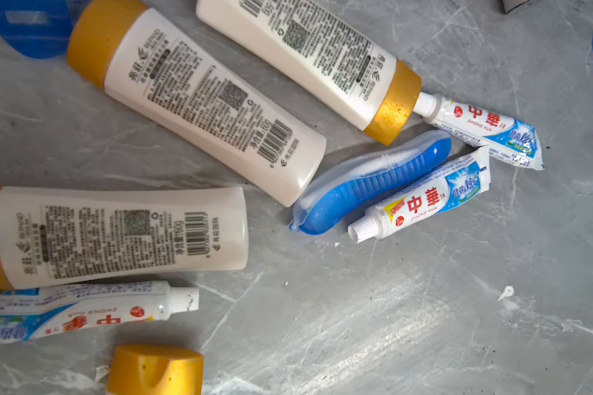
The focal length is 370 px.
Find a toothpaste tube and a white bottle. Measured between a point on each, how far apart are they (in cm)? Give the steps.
Toothpaste tube: pixel (10, 317), depth ≈ 15.6 cm
White bottle: pixel (130, 49), depth ≈ 15.9 cm
Difference in the image plane ≈ 11.9 cm
Depth difference = 15.9 - 15.6 = 0.3 cm
Total distance = √(difference in the image plane² + depth difference²) = √(11.9² + 0.3²) = 11.9 cm
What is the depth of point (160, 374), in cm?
16.7
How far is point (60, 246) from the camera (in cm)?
15.4
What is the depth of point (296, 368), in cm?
21.0
